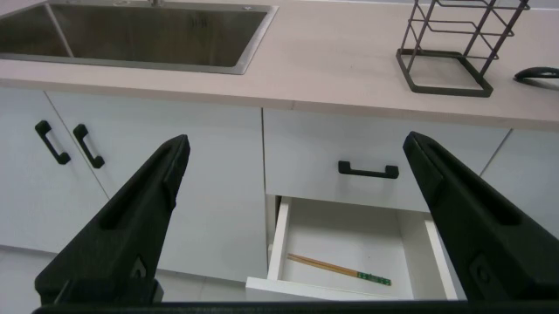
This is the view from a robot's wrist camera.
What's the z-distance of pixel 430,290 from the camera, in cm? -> 54.6
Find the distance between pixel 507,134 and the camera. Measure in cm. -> 43.1
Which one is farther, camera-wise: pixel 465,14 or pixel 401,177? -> pixel 465,14
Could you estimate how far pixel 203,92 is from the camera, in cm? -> 43.0
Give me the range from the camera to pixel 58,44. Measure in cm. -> 87.4
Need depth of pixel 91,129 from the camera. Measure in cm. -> 53.3
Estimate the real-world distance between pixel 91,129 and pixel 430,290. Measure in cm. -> 71.4
